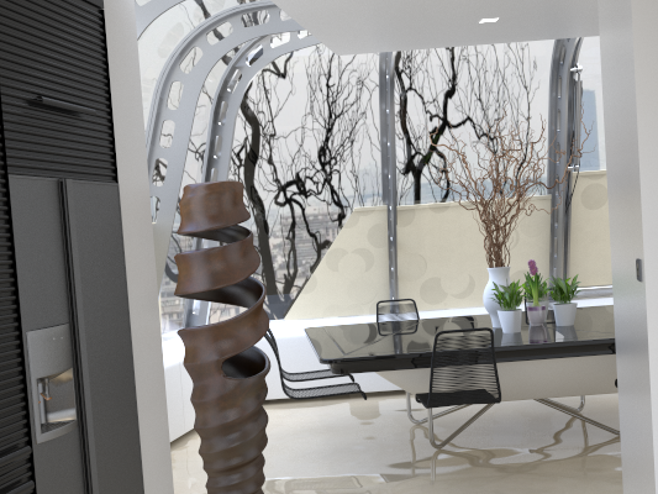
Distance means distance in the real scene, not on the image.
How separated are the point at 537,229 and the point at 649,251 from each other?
23.2 ft

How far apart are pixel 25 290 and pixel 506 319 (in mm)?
4360

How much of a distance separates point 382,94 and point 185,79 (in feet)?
7.32

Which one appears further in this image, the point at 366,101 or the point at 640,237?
the point at 366,101

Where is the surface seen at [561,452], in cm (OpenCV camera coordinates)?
(150, 133, 713)

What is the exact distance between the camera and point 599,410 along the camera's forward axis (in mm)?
8602

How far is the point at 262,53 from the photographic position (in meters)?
9.58

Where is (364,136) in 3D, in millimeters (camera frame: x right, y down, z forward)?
(320, -1001, 10093)

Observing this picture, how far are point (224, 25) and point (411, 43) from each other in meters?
1.45

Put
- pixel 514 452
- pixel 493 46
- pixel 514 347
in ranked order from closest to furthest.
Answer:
pixel 514 347 < pixel 514 452 < pixel 493 46

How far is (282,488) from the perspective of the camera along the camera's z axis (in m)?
6.57

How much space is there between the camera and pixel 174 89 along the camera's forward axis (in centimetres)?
870

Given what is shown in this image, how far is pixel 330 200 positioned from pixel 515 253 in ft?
5.99

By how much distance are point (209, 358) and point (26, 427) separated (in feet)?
6.06

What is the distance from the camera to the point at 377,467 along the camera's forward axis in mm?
7011

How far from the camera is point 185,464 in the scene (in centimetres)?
747

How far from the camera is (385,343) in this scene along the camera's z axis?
24.1ft

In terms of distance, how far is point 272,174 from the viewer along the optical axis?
1012 centimetres

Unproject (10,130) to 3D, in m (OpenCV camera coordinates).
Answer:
(-1.11, -0.41, 3.79)

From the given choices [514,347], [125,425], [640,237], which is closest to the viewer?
[640,237]

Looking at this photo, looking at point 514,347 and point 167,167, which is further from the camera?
point 167,167

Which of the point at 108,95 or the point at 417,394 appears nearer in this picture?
the point at 108,95

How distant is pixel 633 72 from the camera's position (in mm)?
3450
